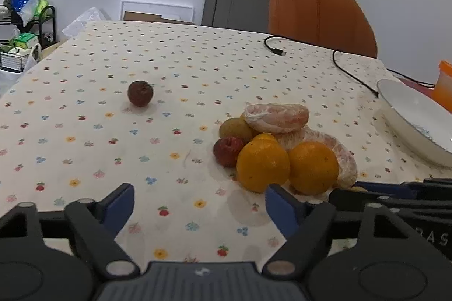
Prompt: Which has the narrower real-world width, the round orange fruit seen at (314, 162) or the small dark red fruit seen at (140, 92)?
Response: small dark red fruit

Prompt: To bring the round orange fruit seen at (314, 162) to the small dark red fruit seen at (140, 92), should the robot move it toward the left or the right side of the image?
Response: left

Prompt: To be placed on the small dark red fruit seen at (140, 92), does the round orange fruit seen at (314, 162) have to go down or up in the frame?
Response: up

